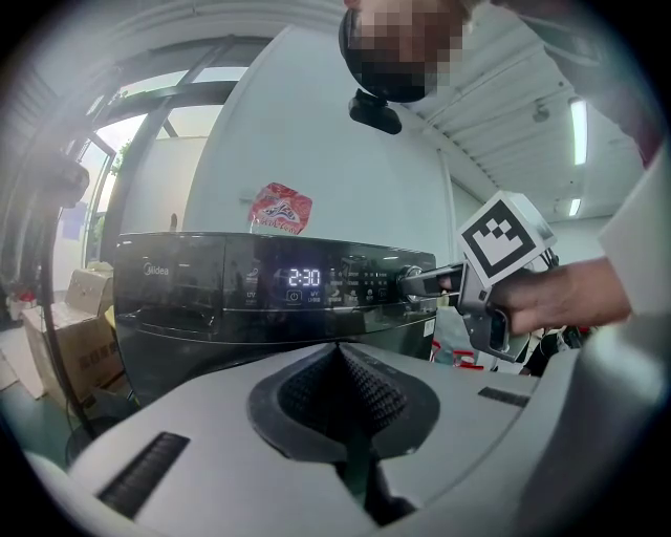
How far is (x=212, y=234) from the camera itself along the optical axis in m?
0.170

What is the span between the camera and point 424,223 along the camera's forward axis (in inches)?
56.63

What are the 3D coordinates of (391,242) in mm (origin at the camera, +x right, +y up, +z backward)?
(462, 203, -1271)

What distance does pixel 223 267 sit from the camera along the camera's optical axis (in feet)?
0.568

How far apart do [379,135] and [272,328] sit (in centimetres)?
180.9

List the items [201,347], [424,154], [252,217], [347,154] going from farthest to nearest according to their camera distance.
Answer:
[424,154]
[347,154]
[252,217]
[201,347]

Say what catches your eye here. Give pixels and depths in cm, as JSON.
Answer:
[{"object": "control panel", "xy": [210, 283], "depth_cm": 16.6}]

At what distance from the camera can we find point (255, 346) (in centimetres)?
17.8

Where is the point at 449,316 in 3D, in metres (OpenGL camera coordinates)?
(1.024, -0.446, -1.223)

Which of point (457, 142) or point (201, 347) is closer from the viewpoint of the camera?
point (201, 347)

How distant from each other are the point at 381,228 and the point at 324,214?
0.479 meters

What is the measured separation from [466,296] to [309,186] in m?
1.109

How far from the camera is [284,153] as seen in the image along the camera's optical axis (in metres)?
0.951

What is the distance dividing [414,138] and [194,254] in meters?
2.298

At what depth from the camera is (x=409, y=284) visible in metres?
0.225

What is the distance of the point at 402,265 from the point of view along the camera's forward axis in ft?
0.886

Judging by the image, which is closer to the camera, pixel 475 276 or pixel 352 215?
pixel 475 276

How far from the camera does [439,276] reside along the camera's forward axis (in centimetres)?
17.7
